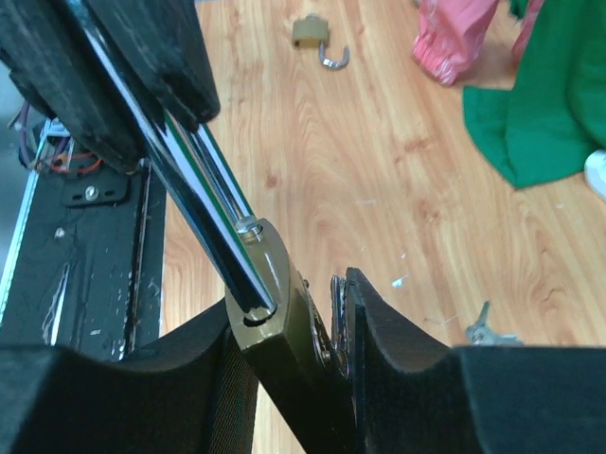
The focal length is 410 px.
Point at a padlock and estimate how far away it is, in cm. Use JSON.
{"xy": [309, 32], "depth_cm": 54.2}
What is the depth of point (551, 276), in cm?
38.2
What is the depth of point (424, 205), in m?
0.424
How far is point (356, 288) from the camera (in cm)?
12.1
